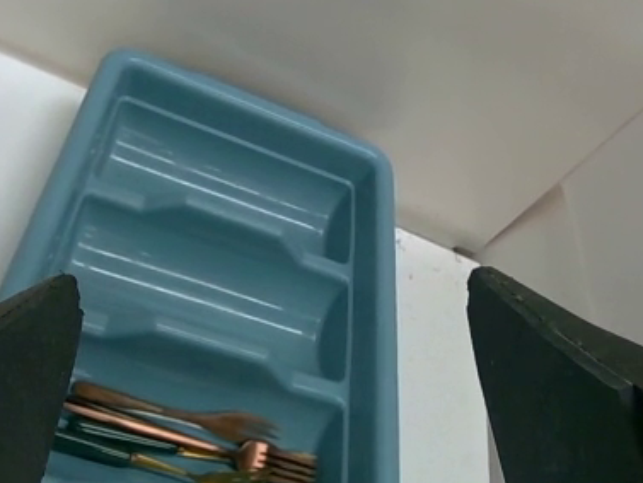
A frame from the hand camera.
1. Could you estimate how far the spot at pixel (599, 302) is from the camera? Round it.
24 inches.
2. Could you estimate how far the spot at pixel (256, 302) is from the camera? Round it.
24 inches.
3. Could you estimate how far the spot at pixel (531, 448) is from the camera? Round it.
4 inches.
